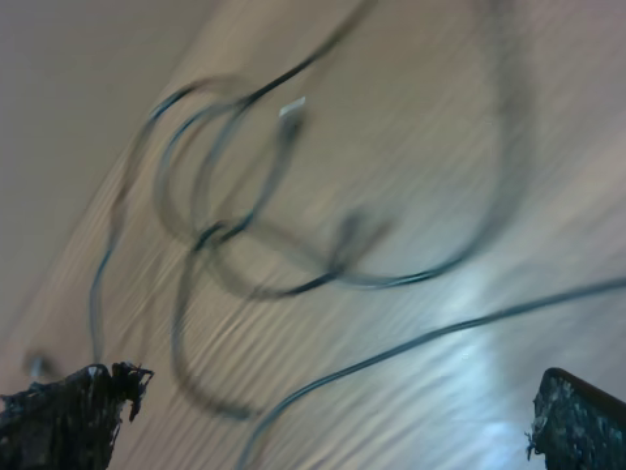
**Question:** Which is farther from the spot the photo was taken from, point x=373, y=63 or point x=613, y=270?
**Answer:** point x=373, y=63

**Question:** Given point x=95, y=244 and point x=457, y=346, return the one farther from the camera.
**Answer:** point x=95, y=244

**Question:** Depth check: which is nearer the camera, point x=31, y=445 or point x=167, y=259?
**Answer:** point x=31, y=445

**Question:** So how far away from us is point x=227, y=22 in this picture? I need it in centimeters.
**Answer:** 41.6 cm

